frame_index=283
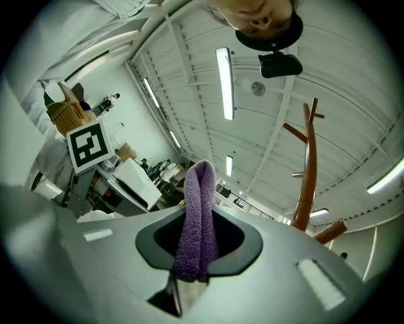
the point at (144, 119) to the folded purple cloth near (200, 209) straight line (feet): 16
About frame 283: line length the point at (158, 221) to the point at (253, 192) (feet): 15
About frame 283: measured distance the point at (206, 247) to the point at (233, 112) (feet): 6
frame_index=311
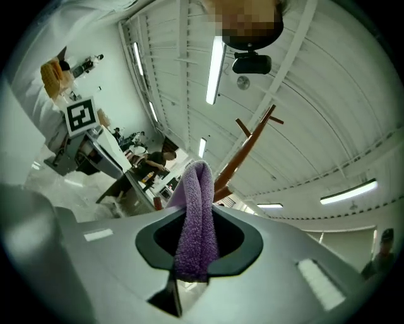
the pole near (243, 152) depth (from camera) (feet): 1
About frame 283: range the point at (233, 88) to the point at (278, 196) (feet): 12
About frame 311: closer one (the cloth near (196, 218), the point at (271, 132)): cloth near (196, 218)
